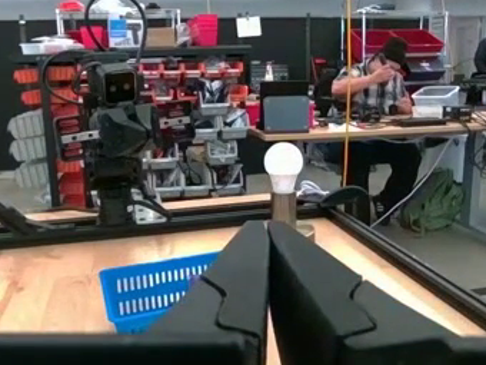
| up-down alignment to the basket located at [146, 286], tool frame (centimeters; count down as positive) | +25.4 |
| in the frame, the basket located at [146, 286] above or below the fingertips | below |
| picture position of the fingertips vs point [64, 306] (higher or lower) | higher |
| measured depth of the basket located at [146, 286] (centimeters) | 50.8 |
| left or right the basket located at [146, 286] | left |
